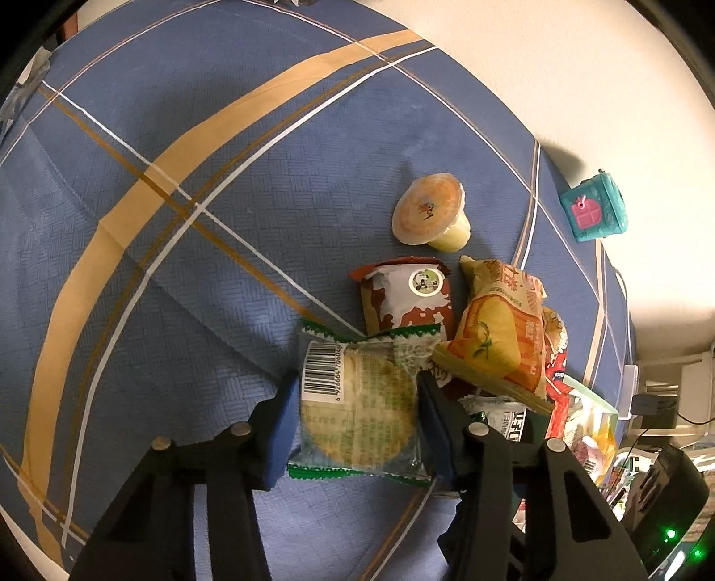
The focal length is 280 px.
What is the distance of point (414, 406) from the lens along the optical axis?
10.6 cm

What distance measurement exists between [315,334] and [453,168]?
0.536 feet

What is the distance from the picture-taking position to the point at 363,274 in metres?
0.13

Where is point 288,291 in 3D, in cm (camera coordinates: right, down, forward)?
(-3.2, -0.8, 12.7)

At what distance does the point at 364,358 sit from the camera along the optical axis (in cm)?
11.3

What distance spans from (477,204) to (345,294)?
5.21 inches

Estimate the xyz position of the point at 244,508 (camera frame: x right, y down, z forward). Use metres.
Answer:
(-0.026, 0.046, 0.046)

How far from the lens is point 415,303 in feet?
0.41

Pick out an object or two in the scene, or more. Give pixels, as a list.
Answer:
- clear cracker packet (360, 409)

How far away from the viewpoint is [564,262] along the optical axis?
23.9cm

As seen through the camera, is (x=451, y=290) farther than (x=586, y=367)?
No

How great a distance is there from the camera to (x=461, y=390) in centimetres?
12.7

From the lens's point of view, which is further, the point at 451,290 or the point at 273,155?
the point at 451,290

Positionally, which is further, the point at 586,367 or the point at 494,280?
the point at 586,367

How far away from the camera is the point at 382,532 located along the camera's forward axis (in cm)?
12.7

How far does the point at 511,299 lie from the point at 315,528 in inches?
6.33

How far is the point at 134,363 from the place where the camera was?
0.09 m

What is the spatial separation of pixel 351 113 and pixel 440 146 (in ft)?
0.25
